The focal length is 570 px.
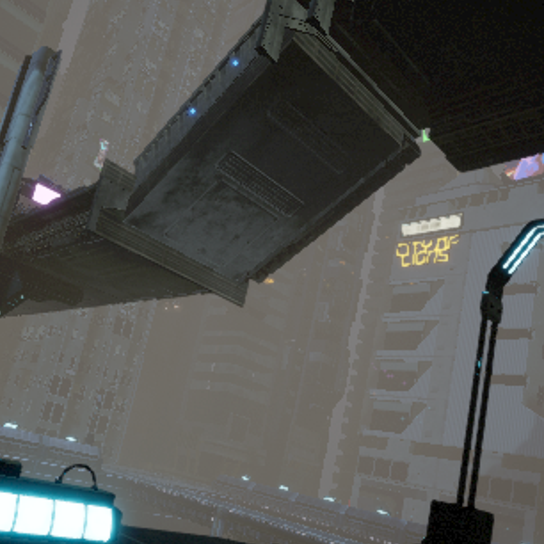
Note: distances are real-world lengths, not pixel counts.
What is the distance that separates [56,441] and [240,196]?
39.7 metres

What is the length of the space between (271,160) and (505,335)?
227ft

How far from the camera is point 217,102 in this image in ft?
44.1

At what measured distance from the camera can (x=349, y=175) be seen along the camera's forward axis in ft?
50.2

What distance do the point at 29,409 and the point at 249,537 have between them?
33.7 meters

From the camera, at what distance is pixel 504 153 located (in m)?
13.1

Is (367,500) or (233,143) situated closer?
(233,143)

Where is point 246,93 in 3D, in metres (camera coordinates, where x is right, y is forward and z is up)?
(-0.66, 12.88, 3.75)

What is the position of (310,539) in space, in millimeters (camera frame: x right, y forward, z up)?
(2349, 35285, -17331)

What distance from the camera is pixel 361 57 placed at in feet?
44.0

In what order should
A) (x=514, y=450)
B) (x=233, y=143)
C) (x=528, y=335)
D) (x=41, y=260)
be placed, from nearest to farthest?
(x=233, y=143) < (x=41, y=260) < (x=514, y=450) < (x=528, y=335)

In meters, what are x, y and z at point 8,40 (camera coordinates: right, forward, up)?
(-29.88, 64.39, 25.58)

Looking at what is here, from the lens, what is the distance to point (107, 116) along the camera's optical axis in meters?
71.4

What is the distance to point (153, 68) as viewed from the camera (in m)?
75.7

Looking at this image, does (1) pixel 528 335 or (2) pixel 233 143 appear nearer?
(2) pixel 233 143

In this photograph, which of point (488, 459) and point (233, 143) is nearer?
point (233, 143)

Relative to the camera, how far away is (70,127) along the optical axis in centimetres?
7606

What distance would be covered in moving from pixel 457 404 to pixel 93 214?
7050cm

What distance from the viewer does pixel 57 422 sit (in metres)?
60.0

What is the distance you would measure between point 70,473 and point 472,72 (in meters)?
45.3

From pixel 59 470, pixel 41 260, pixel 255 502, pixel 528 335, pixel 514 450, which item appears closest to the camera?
pixel 41 260

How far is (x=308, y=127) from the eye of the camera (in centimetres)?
1391

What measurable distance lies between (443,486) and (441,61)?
7041 cm
